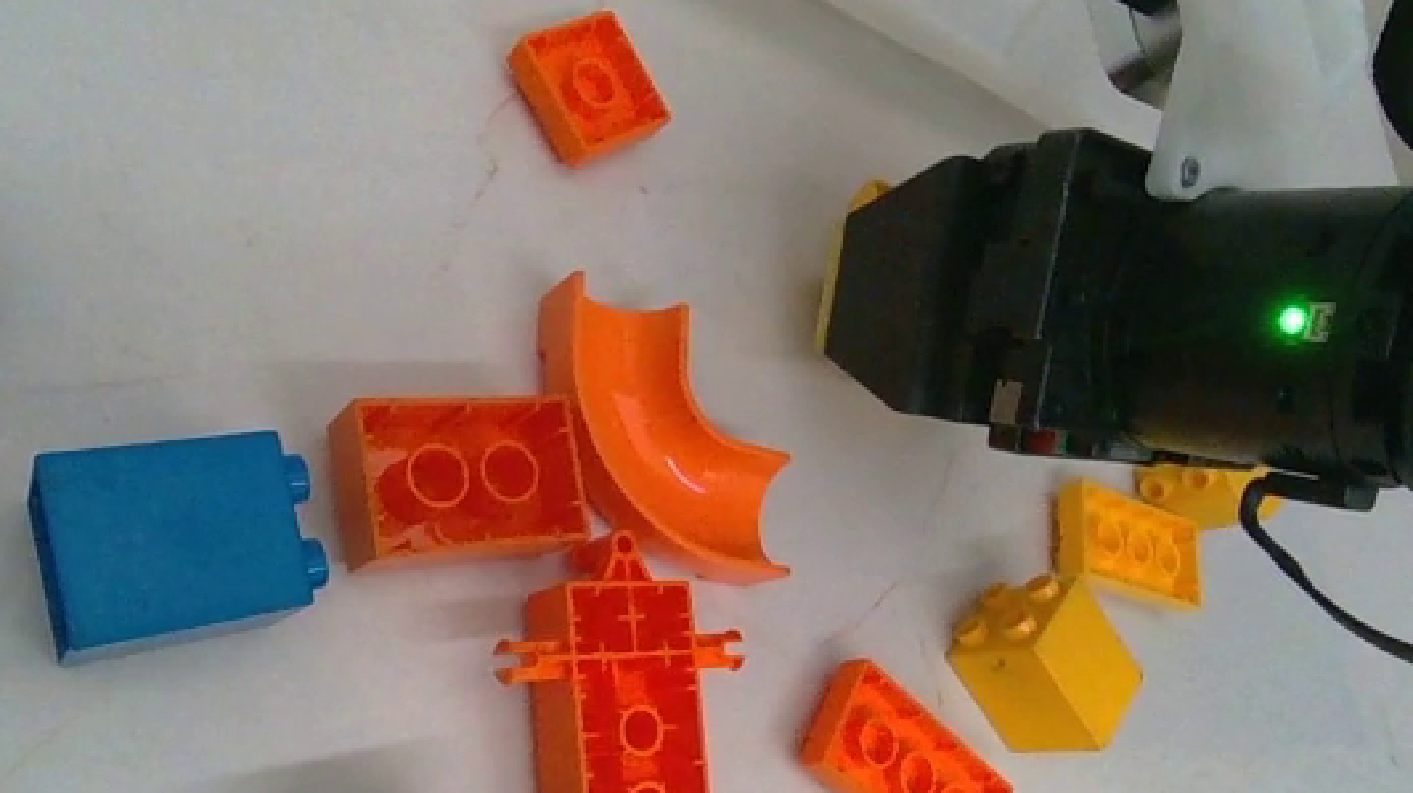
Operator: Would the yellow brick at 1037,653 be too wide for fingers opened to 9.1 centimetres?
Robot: no
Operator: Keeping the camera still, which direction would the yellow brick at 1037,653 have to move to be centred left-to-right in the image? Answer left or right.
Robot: left
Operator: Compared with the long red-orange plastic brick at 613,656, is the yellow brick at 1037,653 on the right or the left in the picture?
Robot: right
